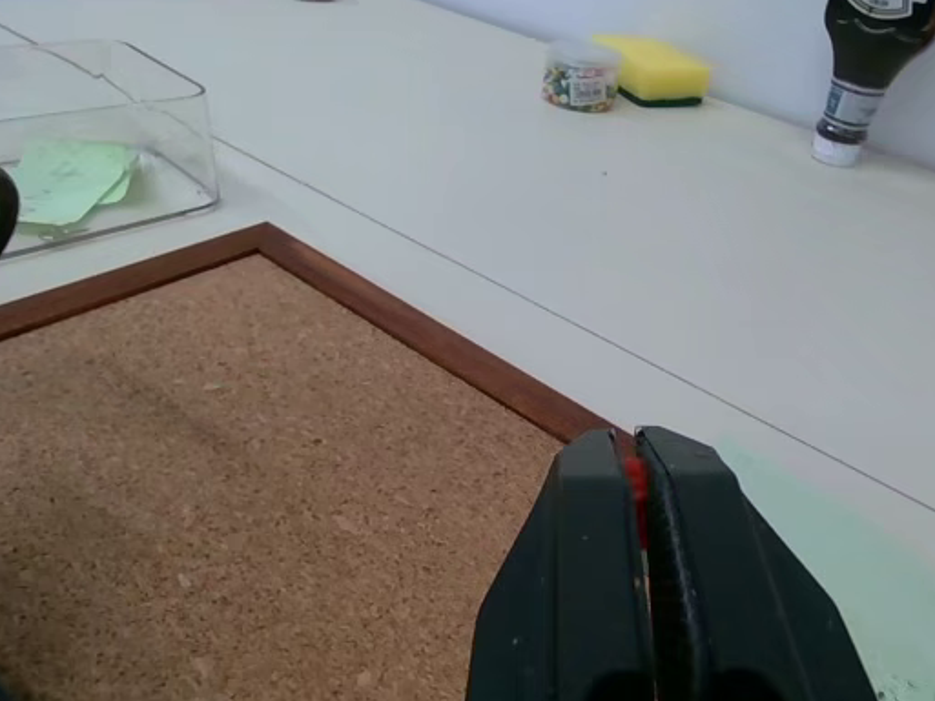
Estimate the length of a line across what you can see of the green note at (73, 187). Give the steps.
Actual size ≈ 3.7 cm
Edges: (73, 141), (73, 223)
Size in pixels = 223 − 141 = 82 px
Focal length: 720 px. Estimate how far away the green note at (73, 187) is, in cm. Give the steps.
Distance = focal length × actual size ÷ size in pixels = 720 × 3.7 ÷ 82 = 32.5 cm
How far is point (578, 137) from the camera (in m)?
0.50
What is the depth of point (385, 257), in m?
0.33
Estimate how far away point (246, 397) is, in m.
0.23
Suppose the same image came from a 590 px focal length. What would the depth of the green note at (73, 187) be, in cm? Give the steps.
Distance = focal length × actual size ÷ size in pixels = 590 × 3.7 ÷ 82 = 26.6 cm
